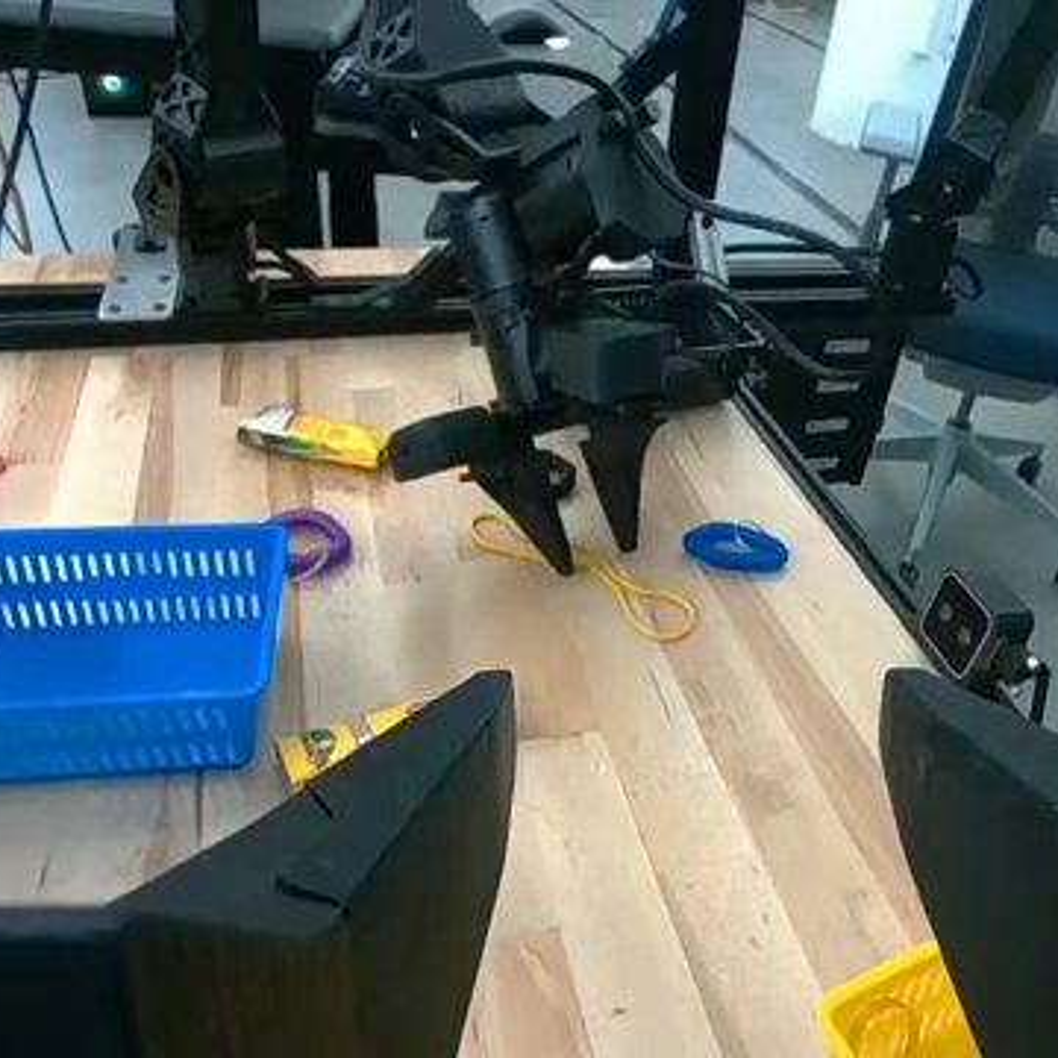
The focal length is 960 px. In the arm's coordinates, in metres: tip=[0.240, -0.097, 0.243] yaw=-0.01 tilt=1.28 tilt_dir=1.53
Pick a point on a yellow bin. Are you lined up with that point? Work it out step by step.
Yellow bin: pixel (889, 1012)
Spot straight below the gripper: below the image
Error right in the image ~ 0.096 m
Error up in the image ~ 0.075 m
Image right, in the arm's axes = (cos(yaw), sin(yaw)) = (cos(-0.01), sin(-0.01)) = (1.000, -0.010)
Image up, in the arm's axes = (-sin(yaw), cos(yaw)) = (0.010, 1.000)
Move = error right * image right + error up * image up = 0.096 * (1.000, -0.010) + 0.075 * (0.010, 1.000) = (0.097, 0.074) m
Goal = tip + move = (0.240, -0.097) + (0.097, 0.074) = (0.337, -0.023) m
Length of the move = sqrt(0.097**2 + 0.074**2) = 0.122 m
Lined up (within 0.02 m)? 0.122 >= 0.02, so no
